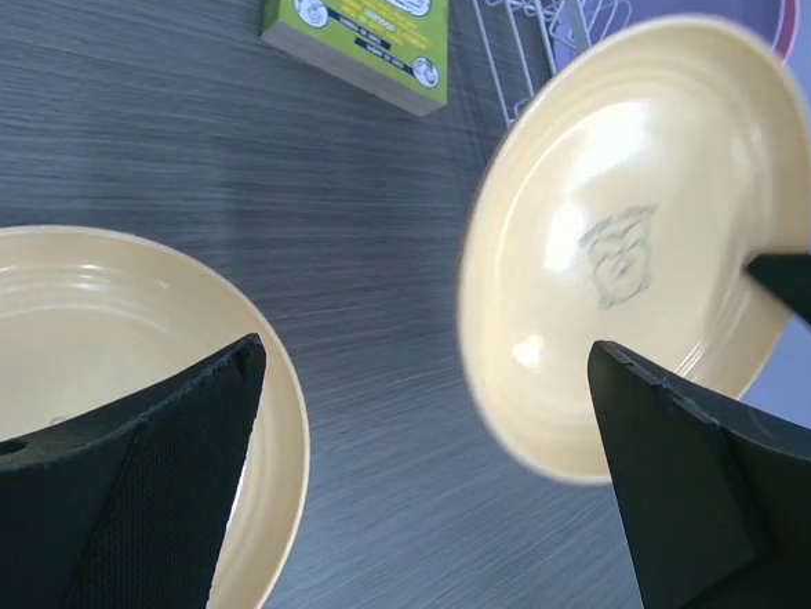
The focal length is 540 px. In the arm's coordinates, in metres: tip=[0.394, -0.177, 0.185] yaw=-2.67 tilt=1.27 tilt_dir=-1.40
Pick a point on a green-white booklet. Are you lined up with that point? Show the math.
Green-white booklet: at (360, 11)
Spot straight below the gripper: (198, 385)
Offset right in the picture ≈ 0.060 m
Offset up in the picture ≈ 0.237 m
Picture right, in the arm's axes = (cos(yaw), sin(yaw)) = (cos(-2.67), sin(-2.67)) = (-0.891, -0.454)
Picture up, in the arm's axes = (-sin(yaw), cos(yaw)) = (0.454, -0.891)
Move = offset right * picture right + offset up * picture up = 0.060 * (-0.891, -0.454) + 0.237 * (0.454, -0.891) = (0.054, -0.238) m
Goal = tip + move = (0.394, -0.177) + (0.054, -0.238) = (0.448, -0.415) m
Length of the move = sqrt(0.054^2 + (-0.238)^2) = 0.244 m
Lined up (within 0.02 m)? 0.244 >= 0.02, so no
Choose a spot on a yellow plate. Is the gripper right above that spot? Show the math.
Yellow plate: at (659, 166)
Spot straight below the gripper: (198, 385)
Offset right in the picture ≈ 0.124 m
Offset up in the picture ≈ 0.093 m
Picture right, in the arm's axes = (cos(yaw), sin(yaw)) = (cos(-2.67), sin(-2.67)) = (-0.891, -0.454)
Picture up, in the arm's axes = (-sin(yaw), cos(yaw)) = (0.454, -0.891)
Move = offset right * picture right + offset up * picture up = 0.124 * (-0.891, -0.454) + 0.093 * (0.454, -0.891) = (-0.068, -0.139) m
Goal = tip + move = (0.394, -0.177) + (-0.068, -0.139) = (0.326, -0.316) m
Length of the move = sqrt((-0.068)^2 + (-0.139)^2) = 0.155 m
Lined up (within 0.02 m)? 0.155 >= 0.02, so no
